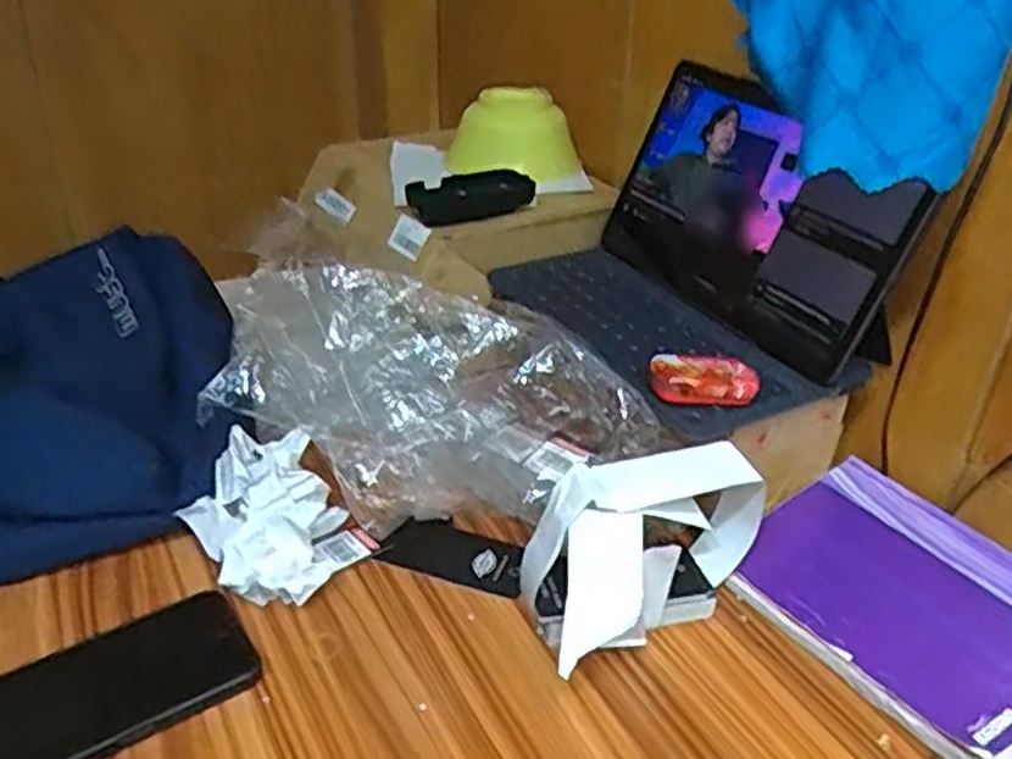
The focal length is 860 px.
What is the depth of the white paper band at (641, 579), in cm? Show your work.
Edges: (521, 600), (762, 476)
Real size ≈ 16.7 cm
Apparent size = √((762 - 521)² + (600 - 476)²) = 271 px
Depth = focal length · real size / apparent size = 860 · 16.7 / 271 = 53.0 cm
